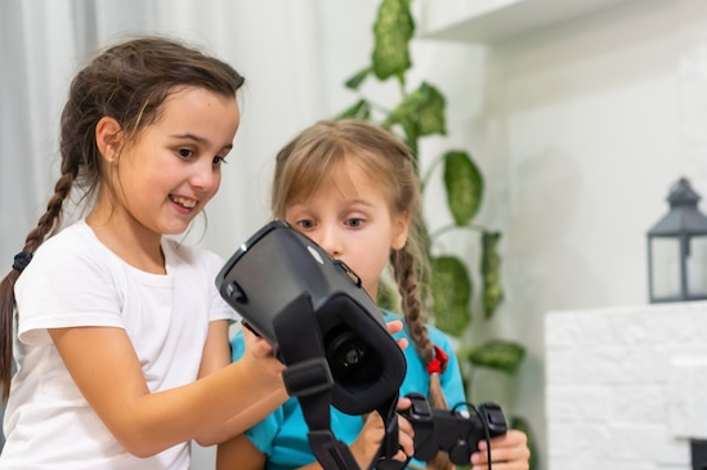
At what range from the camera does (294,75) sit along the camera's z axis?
273 cm

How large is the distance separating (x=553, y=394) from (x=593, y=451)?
0.17 meters

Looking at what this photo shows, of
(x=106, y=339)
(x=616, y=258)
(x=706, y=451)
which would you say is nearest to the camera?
(x=106, y=339)

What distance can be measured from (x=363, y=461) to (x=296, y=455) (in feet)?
0.65

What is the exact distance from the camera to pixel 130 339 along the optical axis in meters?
1.11

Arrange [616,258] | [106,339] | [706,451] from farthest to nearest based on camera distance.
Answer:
1. [616,258]
2. [706,451]
3. [106,339]

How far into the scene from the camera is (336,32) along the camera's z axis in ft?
9.90

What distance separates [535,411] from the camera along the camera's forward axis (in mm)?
2938

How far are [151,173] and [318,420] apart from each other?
0.41 meters

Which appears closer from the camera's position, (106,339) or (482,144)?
(106,339)

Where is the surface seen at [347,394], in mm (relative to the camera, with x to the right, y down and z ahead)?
(-6, 139, 889)

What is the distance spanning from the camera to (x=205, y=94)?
44.7 inches

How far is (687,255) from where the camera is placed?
2357 mm

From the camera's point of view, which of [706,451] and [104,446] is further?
[706,451]

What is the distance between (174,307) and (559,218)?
1918 millimetres

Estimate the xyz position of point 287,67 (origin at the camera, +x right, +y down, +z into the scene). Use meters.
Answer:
(-0.17, -0.45, 2.72)

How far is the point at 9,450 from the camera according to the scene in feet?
3.71

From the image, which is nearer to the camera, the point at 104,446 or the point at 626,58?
the point at 104,446

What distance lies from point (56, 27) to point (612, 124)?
4.83 ft

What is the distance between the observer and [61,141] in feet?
4.04

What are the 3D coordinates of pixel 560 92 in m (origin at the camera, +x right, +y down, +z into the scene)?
(0.60, -0.41, 2.94)

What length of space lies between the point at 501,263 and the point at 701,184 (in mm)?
723

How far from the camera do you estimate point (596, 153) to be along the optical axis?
111 inches
